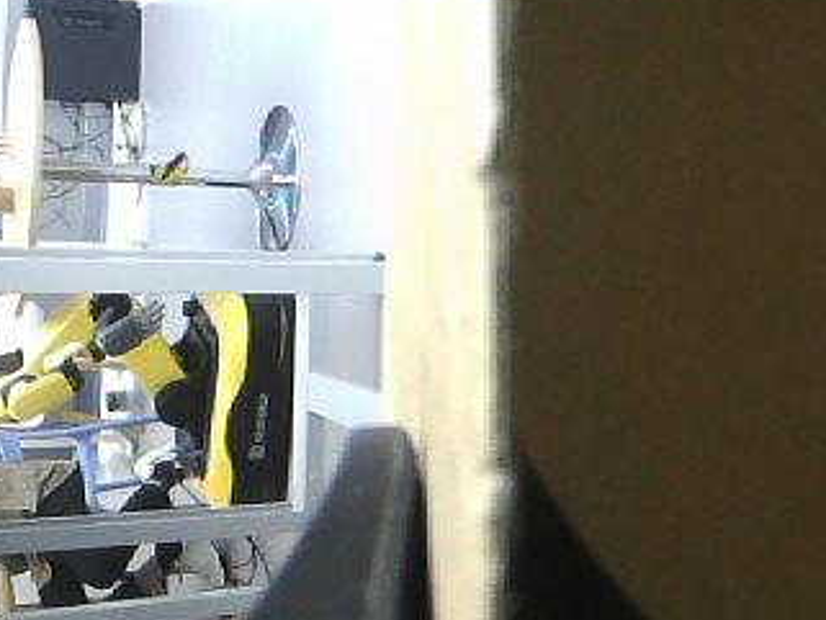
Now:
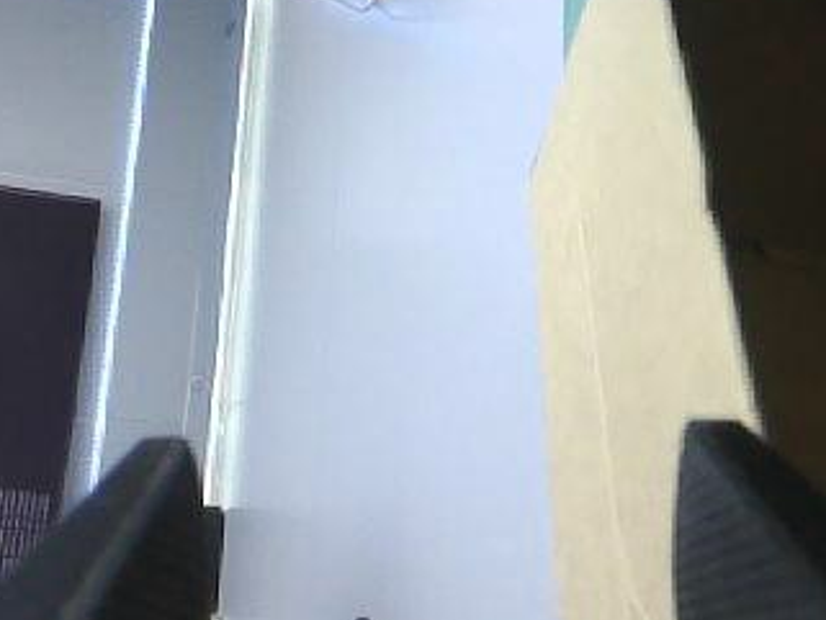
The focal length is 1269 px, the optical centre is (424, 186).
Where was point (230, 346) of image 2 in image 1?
out of view
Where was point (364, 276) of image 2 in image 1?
out of view
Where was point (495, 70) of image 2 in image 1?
out of view
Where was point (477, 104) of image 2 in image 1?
out of view
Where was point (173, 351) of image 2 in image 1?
out of view
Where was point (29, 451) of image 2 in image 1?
out of view
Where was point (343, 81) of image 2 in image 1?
out of view
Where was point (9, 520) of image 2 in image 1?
out of view
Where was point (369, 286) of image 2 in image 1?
out of view
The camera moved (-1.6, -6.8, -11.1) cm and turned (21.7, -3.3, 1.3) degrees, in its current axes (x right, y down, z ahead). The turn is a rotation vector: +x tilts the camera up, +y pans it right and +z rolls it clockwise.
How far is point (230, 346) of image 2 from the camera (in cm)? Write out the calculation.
In image 1: out of view, so can't triangulate
Estimated depth ≈ 494.7 cm
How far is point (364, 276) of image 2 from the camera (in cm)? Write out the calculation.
In image 1: out of view, so can't triangulate
Estimated depth ≈ 378.7 cm
